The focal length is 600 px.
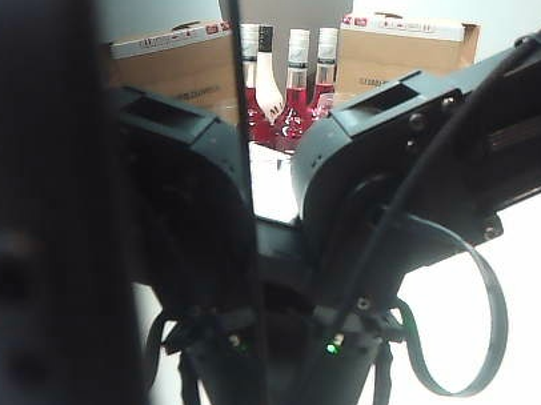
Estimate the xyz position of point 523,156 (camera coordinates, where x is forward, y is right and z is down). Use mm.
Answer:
(196, 82, -15)

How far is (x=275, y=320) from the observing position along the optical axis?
0.217m

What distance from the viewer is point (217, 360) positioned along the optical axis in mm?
217

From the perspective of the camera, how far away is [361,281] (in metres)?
0.204

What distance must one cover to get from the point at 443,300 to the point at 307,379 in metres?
0.546

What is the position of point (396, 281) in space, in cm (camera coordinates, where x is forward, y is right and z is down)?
(20.5, 4.3, 2.7)

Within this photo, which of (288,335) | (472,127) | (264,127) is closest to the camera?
(472,127)

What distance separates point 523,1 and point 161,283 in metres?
1.899

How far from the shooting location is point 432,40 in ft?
3.742

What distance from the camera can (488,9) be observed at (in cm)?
185.8

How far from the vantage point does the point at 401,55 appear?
1168mm

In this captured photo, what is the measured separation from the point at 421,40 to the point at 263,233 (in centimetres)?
101.7

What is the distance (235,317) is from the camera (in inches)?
8.36

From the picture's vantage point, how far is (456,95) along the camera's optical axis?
7.78 inches

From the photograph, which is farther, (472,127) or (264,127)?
(264,127)

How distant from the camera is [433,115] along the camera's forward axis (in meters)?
0.195

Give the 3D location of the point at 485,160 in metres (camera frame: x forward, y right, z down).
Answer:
(0.195, 0.070, -0.014)

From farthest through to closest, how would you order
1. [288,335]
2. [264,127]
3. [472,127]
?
[264,127] → [288,335] → [472,127]

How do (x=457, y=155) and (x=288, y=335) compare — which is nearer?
(x=457, y=155)

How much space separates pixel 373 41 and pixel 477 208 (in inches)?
40.76

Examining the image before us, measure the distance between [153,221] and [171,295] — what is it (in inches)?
1.04

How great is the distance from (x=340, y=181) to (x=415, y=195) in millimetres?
25

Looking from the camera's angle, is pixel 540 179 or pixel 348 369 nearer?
pixel 540 179
